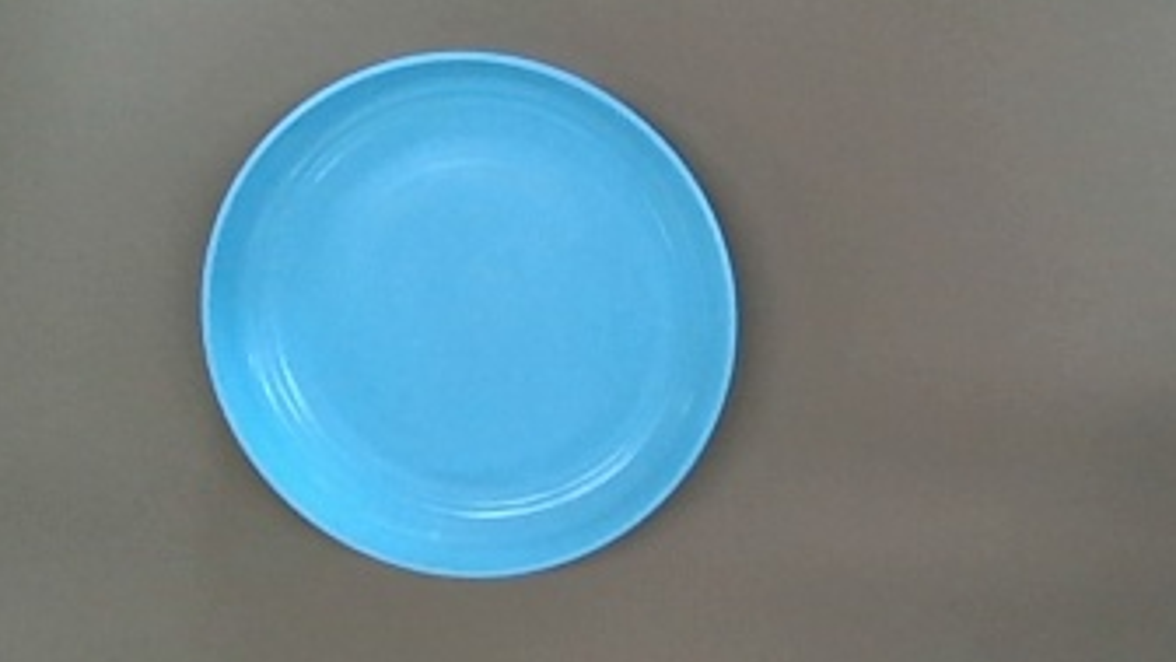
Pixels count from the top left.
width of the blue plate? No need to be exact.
8 inches.
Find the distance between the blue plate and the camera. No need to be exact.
21 inches.
